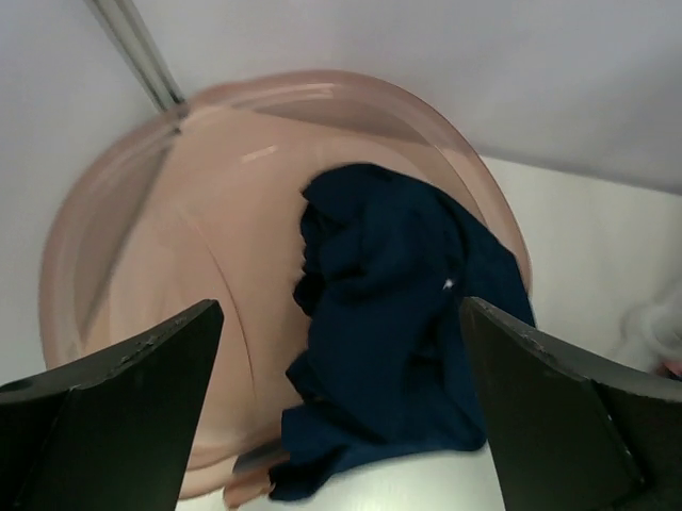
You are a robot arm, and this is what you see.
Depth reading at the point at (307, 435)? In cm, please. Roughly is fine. 31
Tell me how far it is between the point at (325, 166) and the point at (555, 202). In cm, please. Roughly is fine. 28
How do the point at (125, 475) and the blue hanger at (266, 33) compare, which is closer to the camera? No blue hanger in view.
